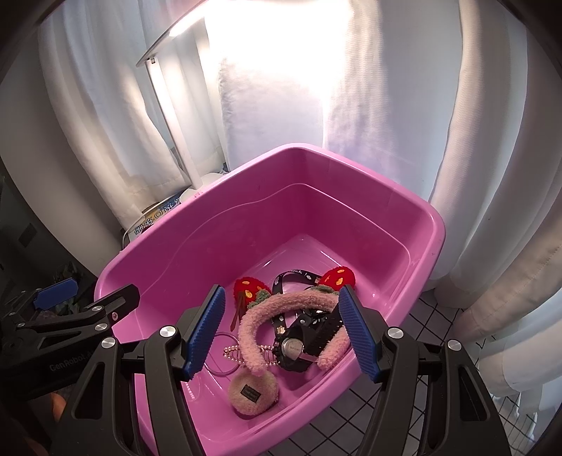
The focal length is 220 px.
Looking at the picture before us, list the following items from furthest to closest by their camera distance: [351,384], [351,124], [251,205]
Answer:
1. [251,205]
2. [351,124]
3. [351,384]

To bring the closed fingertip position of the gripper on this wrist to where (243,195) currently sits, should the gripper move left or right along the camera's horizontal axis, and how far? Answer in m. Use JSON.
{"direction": "left", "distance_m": 0.056}

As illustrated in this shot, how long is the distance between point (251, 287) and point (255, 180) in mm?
163

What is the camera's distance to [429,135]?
0.168m

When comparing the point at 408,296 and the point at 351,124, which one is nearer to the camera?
the point at 408,296

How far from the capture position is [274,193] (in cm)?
33.0

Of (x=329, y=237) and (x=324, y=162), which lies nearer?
(x=324, y=162)

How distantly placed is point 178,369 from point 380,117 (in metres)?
0.258

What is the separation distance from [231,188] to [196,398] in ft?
1.077

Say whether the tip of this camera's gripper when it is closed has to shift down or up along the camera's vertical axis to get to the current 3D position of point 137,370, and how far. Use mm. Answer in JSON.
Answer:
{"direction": "down", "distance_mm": 17}

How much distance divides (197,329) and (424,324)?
0.358 meters

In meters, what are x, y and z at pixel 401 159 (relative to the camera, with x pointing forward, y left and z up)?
(0.208, -0.136, 0.090)

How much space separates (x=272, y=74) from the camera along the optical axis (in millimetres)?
271

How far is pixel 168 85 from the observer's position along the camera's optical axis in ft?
1.128

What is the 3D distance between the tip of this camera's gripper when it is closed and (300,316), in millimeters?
209

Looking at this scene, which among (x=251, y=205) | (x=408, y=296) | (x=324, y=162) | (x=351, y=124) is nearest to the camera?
(x=408, y=296)

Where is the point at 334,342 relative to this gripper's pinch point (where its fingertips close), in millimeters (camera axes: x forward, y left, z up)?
(72, -53, -72)

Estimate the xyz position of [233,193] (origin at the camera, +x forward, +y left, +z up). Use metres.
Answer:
(0.282, 0.067, 0.060)

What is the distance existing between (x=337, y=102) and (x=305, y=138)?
153 millimetres

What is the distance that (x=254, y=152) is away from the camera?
1.261ft

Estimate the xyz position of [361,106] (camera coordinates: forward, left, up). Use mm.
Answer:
(196, -87, 147)

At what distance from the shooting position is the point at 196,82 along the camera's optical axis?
0.417 m

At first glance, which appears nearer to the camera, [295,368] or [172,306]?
[295,368]

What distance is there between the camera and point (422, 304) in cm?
30.5

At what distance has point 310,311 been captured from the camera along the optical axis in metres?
0.320

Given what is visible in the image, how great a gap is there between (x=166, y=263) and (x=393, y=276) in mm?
314

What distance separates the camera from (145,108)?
35.6cm
